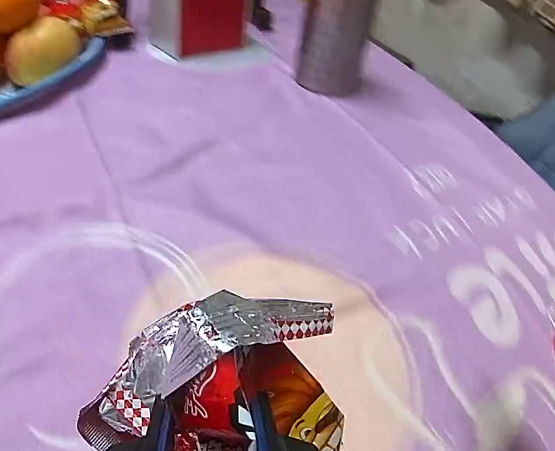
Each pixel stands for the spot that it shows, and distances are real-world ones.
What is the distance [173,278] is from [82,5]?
1.270ft

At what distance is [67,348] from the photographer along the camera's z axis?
0.649ft

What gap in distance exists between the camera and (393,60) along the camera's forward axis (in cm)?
56.0

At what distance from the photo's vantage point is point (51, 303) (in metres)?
0.215

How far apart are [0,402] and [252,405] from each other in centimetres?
15.1

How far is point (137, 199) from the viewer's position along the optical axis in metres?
0.285

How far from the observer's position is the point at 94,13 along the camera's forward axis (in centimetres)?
43.5

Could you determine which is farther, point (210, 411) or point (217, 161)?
point (217, 161)

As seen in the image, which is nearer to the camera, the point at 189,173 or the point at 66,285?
the point at 66,285

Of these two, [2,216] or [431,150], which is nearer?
[2,216]

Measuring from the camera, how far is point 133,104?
38.2 cm

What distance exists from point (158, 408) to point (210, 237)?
177mm

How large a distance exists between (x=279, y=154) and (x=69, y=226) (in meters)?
0.173

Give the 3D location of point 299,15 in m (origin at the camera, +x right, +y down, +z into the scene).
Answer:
(0.046, -0.347, 0.659)

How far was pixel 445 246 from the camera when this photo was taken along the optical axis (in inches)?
12.06

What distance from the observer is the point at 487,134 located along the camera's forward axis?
17.83 inches

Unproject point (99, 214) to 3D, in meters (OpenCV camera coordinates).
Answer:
(-0.116, -0.010, 0.270)
